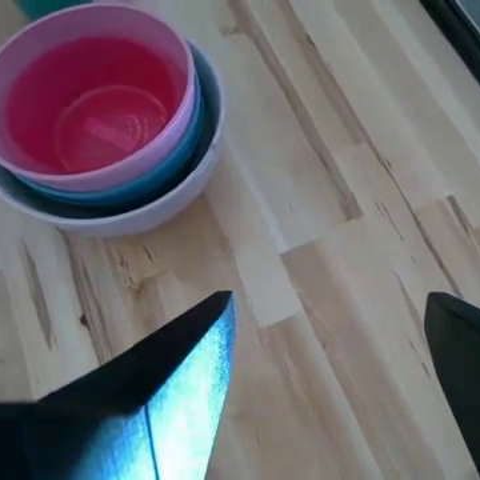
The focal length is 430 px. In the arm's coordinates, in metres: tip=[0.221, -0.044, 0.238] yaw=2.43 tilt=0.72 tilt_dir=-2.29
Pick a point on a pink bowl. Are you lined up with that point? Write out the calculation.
Pink bowl: pixel (82, 152)
Spot straight below the gripper: (303, 375)
Error right in the picture ≈ -0.179 m
Error up in the picture ≈ 0.164 m
Picture right, in the arm's axes = (cos(yaw), sin(yaw)) = (cos(2.43), sin(2.43)) = (-0.757, 0.653)
Picture up, in the arm's axes = (-sin(yaw), cos(yaw)) = (-0.653, -0.757)
Move = error right × picture right + error up × picture up = -0.179 × (-0.757, 0.653) + 0.164 × (-0.653, -0.757) = (0.028, -0.241) m
Target = tip + move = (0.221, -0.044) + (0.028, -0.241) = (0.249, -0.285) m
Distance to move = √(0.028² + (-0.241)²) = 0.243 m
Lined up (within 0.02 m)? 0.243 ≥ 0.02, so no
